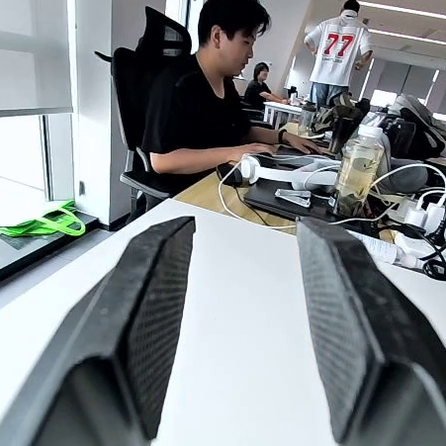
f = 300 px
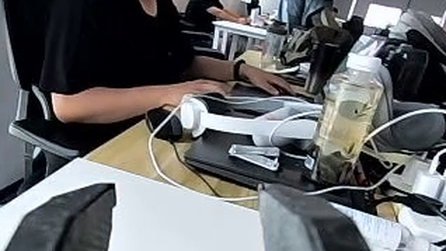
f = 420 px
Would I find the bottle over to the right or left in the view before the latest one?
right

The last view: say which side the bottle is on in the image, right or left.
right

